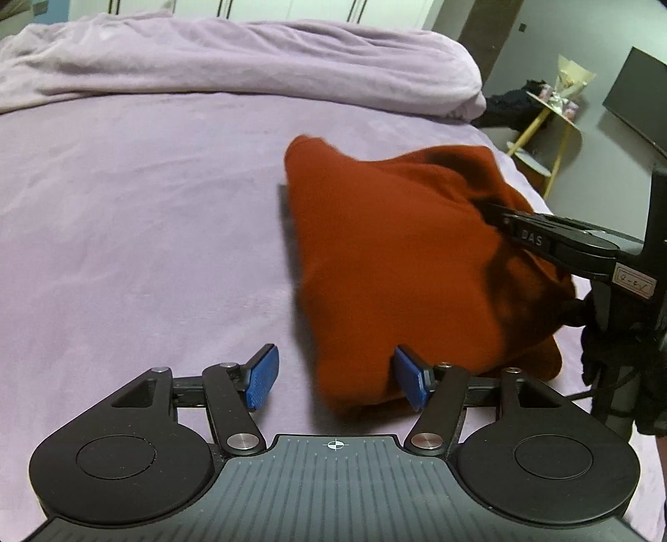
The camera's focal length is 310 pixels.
Prompt: Does the camera see the spot at (x=240, y=31) at a greater distance than the spot at (x=529, y=235)?
Response: Yes

Prompt: Estimate the distance between the camera and the spot at (x=422, y=71). I need it in cm. Digits only.
Response: 59.9

Prompt: the depth at the spot at (x=187, y=318), in cm? Digits only.
Response: 19.3

